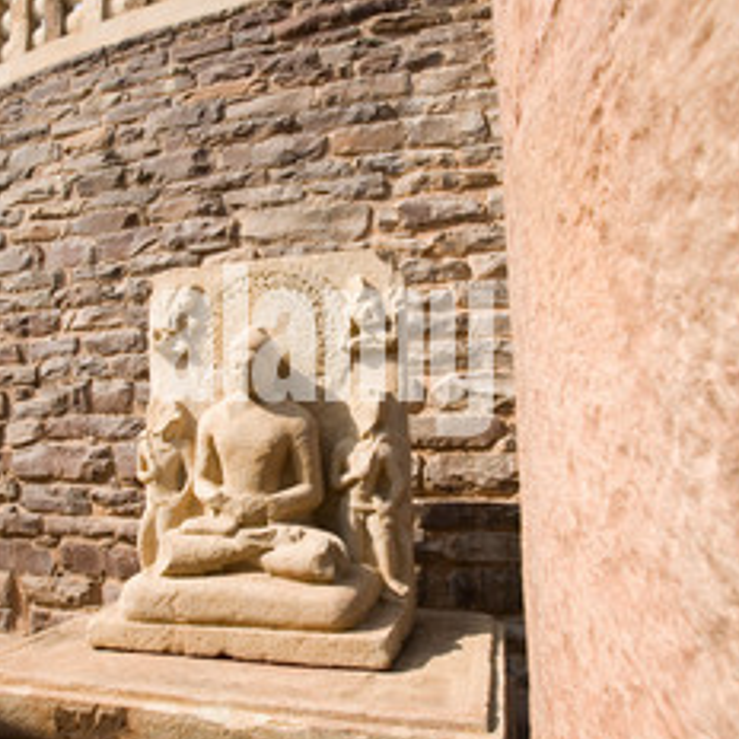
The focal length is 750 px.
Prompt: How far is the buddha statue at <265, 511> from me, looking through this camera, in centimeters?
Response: 302.7cm, roughly.

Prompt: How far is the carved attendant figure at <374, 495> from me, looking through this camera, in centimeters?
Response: 306.7cm, roughly.

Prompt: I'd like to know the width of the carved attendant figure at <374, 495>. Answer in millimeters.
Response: My estimate is 250mm.

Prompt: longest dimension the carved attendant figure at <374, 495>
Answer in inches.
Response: It's about 29.9in long.

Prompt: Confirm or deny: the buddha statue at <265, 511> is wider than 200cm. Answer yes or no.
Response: No

